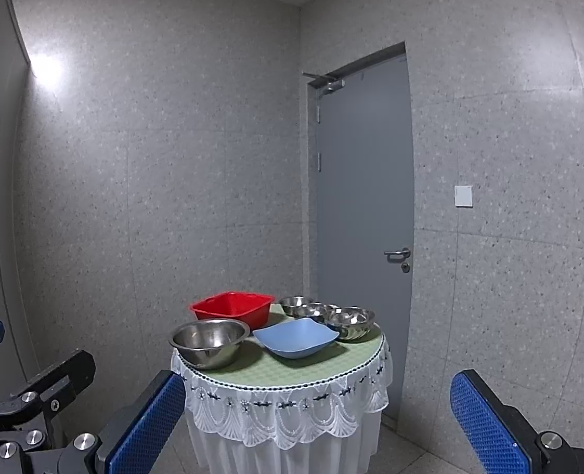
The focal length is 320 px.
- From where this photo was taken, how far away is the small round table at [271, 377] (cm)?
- about 63.9 cm
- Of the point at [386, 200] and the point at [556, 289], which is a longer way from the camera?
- the point at [386, 200]
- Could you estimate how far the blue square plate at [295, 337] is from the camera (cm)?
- about 78.5 cm
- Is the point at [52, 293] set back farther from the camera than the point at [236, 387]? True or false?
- true
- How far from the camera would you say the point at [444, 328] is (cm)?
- about 131.9 cm
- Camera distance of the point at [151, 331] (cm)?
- about 174.5 cm
